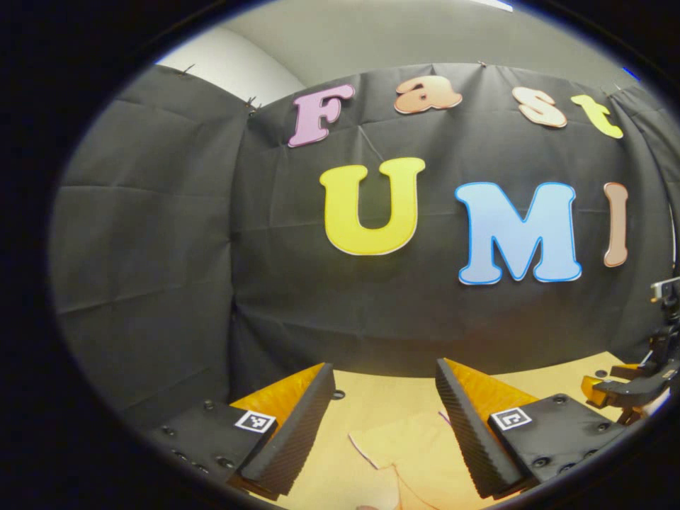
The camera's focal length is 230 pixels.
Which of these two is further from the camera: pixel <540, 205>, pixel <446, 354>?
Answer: pixel <446, 354>
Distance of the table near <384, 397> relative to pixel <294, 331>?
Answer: around 40.9cm
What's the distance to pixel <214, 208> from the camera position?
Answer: around 85.6cm
